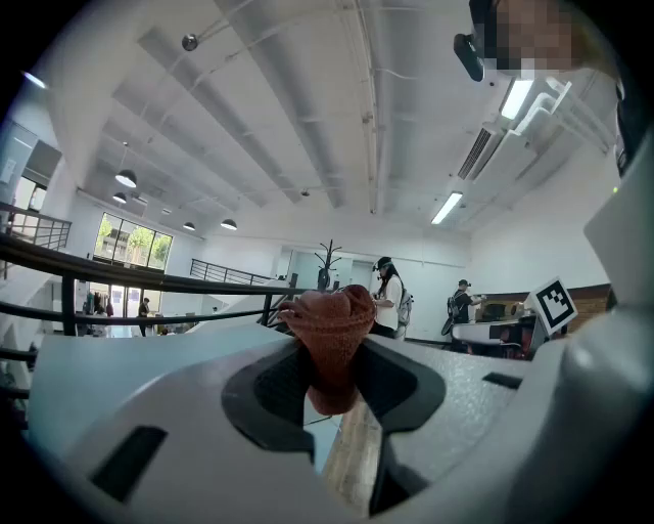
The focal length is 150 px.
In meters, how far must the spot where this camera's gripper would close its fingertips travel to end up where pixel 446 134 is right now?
3.196

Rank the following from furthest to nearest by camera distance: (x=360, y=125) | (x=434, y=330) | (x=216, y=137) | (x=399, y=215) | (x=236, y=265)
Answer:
(x=236, y=265) > (x=399, y=215) > (x=434, y=330) > (x=216, y=137) > (x=360, y=125)

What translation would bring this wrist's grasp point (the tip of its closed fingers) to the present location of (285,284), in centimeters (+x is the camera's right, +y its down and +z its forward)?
(-130.1, 70.4, 449.3)

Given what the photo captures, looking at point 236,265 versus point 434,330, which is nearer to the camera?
point 434,330

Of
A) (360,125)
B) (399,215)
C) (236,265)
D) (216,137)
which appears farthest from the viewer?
(236,265)

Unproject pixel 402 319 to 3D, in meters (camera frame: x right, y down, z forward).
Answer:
(0.924, 0.755, 1.746)

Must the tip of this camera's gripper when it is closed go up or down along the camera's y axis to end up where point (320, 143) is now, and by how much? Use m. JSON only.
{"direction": "up", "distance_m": 2.399}

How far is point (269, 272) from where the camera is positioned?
201.06 inches

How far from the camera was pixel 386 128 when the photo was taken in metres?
1.862

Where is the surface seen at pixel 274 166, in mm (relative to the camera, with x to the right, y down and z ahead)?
(-1417, -2467, 3621)

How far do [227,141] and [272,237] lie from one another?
3323 mm

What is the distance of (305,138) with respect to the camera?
250.9 centimetres

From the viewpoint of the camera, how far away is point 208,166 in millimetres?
3169

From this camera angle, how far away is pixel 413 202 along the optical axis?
3668 mm

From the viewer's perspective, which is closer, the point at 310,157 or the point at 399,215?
the point at 310,157

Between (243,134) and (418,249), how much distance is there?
5215 mm

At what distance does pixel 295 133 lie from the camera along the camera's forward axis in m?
2.307

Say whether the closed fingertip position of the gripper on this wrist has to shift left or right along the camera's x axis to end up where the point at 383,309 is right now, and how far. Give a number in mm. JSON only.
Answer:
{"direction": "right", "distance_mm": 652}

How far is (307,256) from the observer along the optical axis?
564.4cm

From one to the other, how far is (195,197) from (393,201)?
6.762m

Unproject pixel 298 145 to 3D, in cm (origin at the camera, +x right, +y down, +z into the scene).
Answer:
(-61.8, -242.5, 284.2)

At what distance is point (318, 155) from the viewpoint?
3.027 meters

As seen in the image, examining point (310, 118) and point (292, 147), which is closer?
point (310, 118)

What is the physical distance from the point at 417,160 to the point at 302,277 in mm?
4788

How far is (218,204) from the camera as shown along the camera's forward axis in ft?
15.672

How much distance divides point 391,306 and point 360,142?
2.860 metres

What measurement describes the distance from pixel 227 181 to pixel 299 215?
101.40 inches
